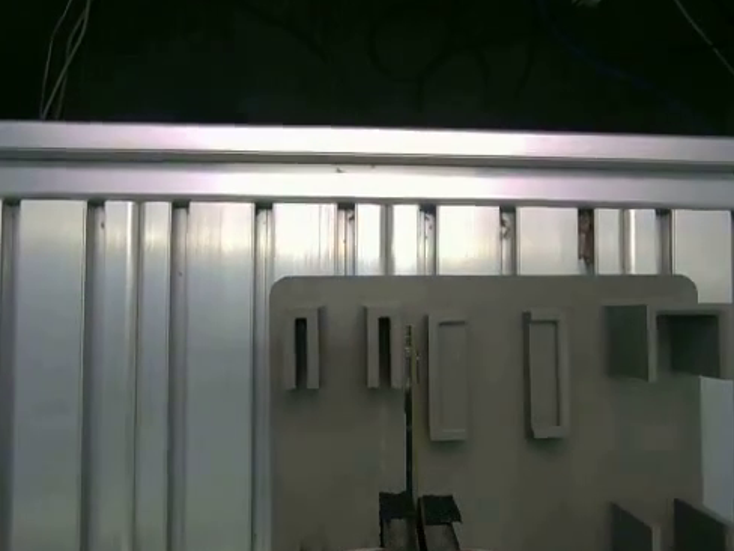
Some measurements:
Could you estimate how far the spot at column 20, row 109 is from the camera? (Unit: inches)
approximately 44.1 in
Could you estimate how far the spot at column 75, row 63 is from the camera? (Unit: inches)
approximately 44.4 in
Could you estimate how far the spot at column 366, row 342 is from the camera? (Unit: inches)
approximately 10.9 in
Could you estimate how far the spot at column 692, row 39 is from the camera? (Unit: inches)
approximately 46.4 in
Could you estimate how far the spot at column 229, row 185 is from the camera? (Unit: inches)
approximately 11.4 in
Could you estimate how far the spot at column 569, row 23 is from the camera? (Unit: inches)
approximately 45.9 in
